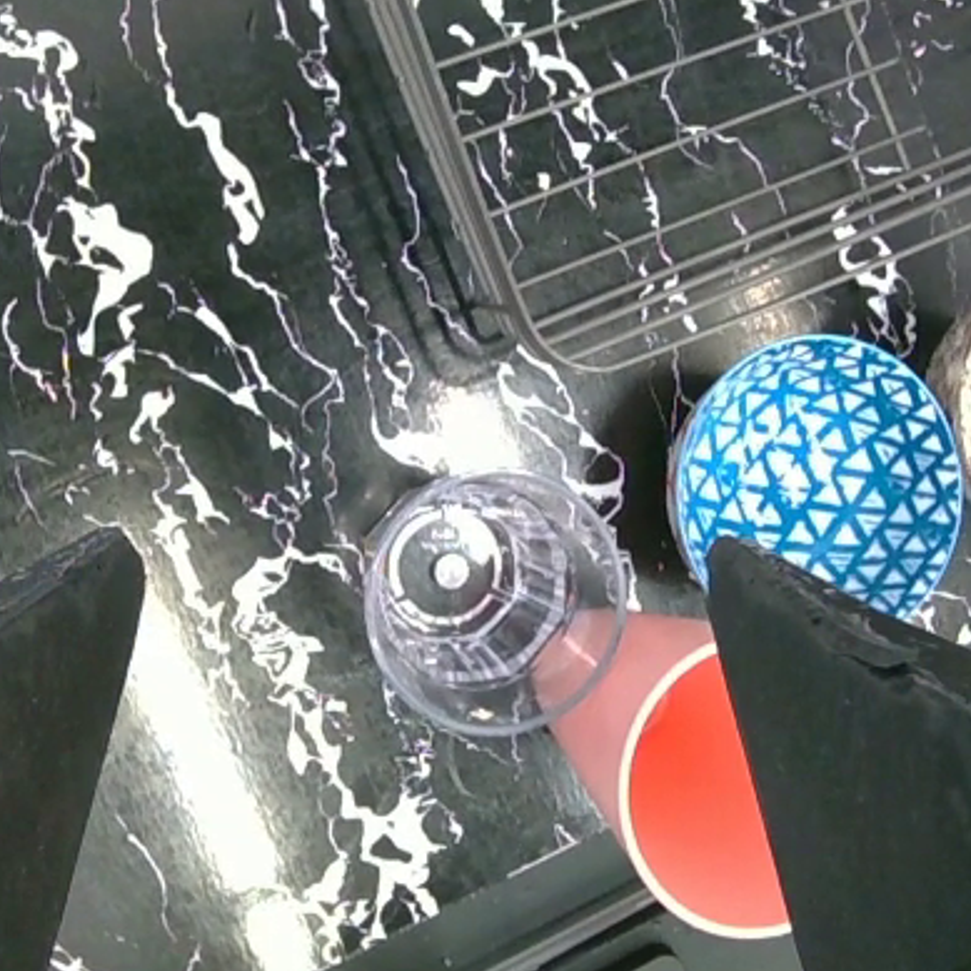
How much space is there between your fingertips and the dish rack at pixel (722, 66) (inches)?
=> About 13.5 inches
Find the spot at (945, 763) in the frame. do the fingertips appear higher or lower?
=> Higher
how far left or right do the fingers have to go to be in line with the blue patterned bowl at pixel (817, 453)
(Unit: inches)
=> 5.8 inches right
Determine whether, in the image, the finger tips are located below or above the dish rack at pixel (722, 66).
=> Below
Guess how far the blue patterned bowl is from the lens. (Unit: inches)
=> About 14.8 inches
